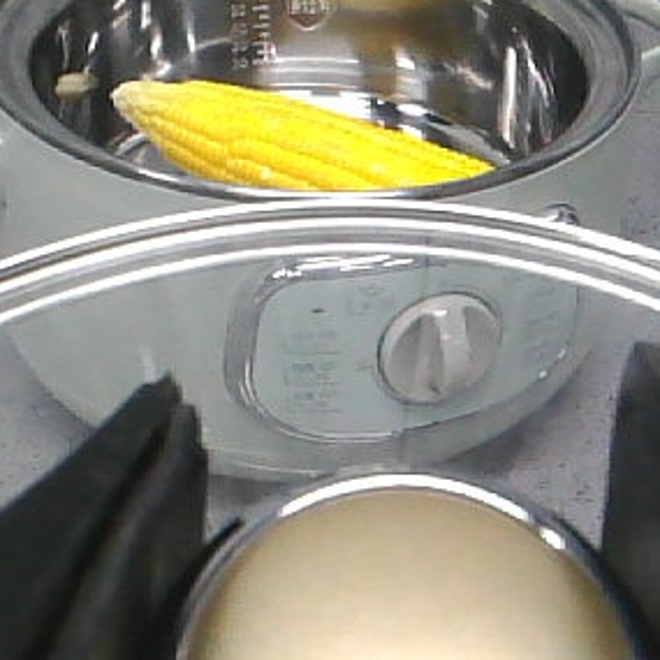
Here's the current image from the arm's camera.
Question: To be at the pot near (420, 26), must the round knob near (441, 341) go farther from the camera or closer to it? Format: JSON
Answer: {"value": "farther"}

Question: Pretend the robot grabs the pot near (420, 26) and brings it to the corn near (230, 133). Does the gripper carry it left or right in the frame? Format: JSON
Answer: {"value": "left"}

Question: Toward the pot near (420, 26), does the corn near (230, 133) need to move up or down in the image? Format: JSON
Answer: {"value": "up"}

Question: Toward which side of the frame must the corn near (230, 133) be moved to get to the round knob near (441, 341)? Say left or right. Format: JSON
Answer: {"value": "right"}

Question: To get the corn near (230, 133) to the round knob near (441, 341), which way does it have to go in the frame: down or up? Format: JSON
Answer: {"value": "down"}

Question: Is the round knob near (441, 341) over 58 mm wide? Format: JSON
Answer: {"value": false}

